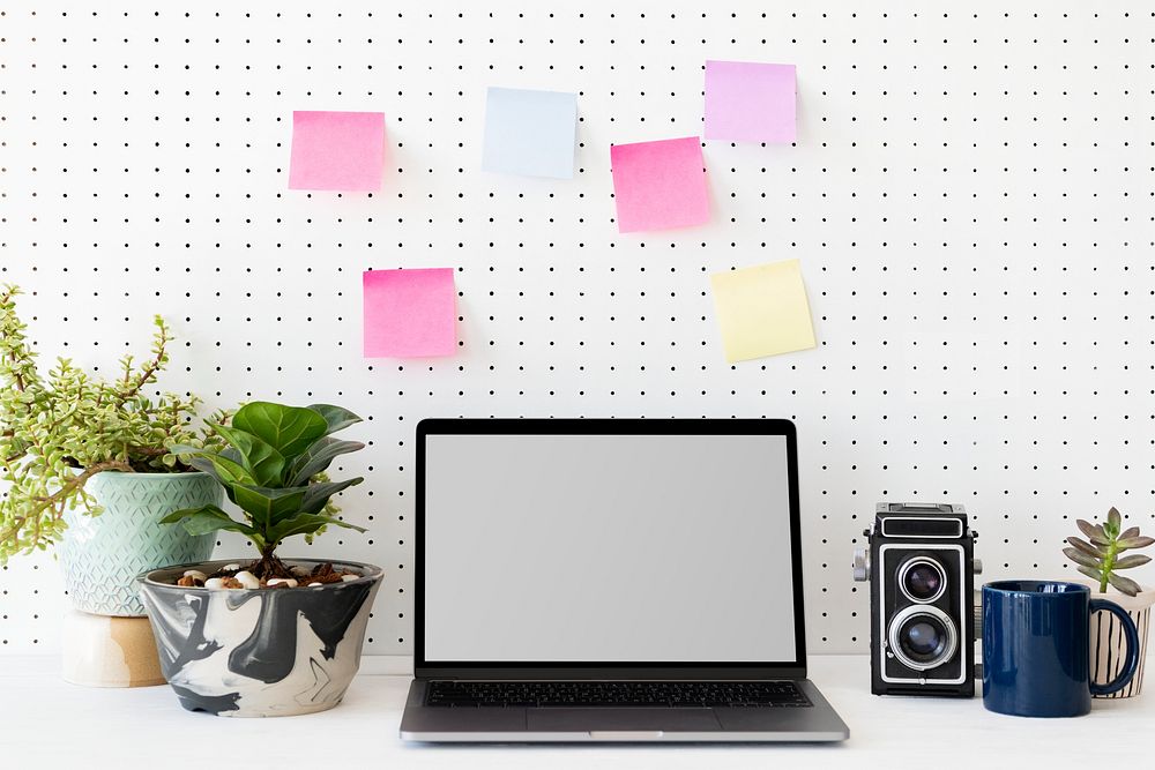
<question>Range to the navy blue mug at column 1045, row 648? (in cm)</question>
<answer>109.8 centimetres</answer>
<question>Camera-to-vintage twin-lens camera at column 919, row 599 range? (in cm)</question>
<answer>116.6 centimetres</answer>
<question>Calculate the distance from the laptop keyboard at column 612, row 695 to the navy blue mug at column 1045, row 648. (in cm)</question>
<answer>31.2 centimetres</answer>
<question>Camera distance of the mint green ceramic pot at column 131, row 537? (in cm)</question>
<answer>118.1 centimetres</answer>
<question>Using depth, how far is the mint green ceramic pot at column 131, row 537 from the laptop at column 609, row 582? (in cm)</question>
<answer>36.9 centimetres</answer>
<question>i need the depth for the marble patterned pot at column 259, row 640
(in cm)</question>
<answer>108.8 centimetres</answer>
